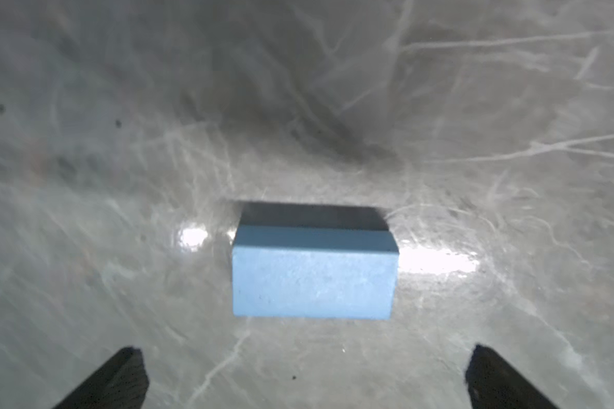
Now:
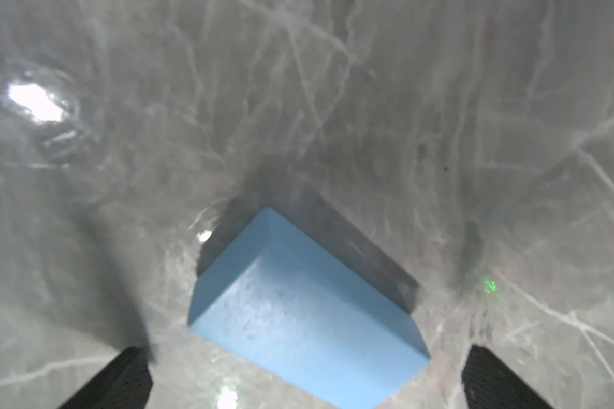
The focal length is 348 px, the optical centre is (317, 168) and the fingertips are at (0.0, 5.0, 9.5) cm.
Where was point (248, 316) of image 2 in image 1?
[256, 290]
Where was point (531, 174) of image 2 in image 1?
[382, 88]
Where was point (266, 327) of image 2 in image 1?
[271, 291]
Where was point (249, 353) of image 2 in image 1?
[290, 312]
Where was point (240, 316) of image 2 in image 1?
[252, 292]
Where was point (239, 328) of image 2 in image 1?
[259, 299]
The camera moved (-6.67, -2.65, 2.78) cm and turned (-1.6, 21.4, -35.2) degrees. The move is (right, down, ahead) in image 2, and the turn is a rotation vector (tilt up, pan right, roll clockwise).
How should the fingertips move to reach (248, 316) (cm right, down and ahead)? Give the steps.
In image 1: (256, 290)
Lens distortion: small
Corrected for the turn = (256, 290) rotated by (1.6, -21.4, 35.2) degrees = (42, 190)
Shift in x = 42 - 248 = -206 px
Pixels from centre = 42 - 317 = -275 px
Depth = (focal length * move right - pixels from centre * move ahead) / shift = (348 * (-6.67) - (-275) * 2.78) / (-206) = (-2321.16 - (-764.5)) / (-206) = -1556.66 / (-206) = 7.6 cm
Right of the camera: about -1.5 cm
Down from the camera: about 3.0 cm
From the fingertips = (right, down, depth) - fingertips = (-1.5, 3.0, 7.6) - (0.0, 5.0, 9.5) = (-1.5, -2.0, -1.9) cm
Between the fingers? no
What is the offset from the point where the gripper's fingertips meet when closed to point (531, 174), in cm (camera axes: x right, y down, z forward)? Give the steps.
In image 1: (382, 88)
Lens distortion: small
Corrected for the turn = (382, 88) rotated by (1.6, -21.4, 35.2) degrees = (296, 93)
Shift in x = 296 - 531 = -235 px
Pixels from centre = 296 - 317 = -21 px
Depth = (focal length * move right - pixels from centre * move ahead) / shift = (348 * (-6.67) - (-21) * 2.78) / (-235) = (-2321.16 - (-58.38)) / (-235) = -2262.78 / (-235) = 9.6 cm
Right of the camera = (x - centre x) * depth / focal length = (531 - 317) * 9.6 / 348 = 5.9 cm
Down from the camera = (y - centre y) * depth / focal length = (174 - 168) * 9.6 / 348 = 0.2 cm
From the fingertips = (right, down, depth) - fingertips = (5.9, 0.2, 9.6) - (0.0, 5.0, 9.5) = (5.9, -4.8, 0.1) cm
Between the fingers? no
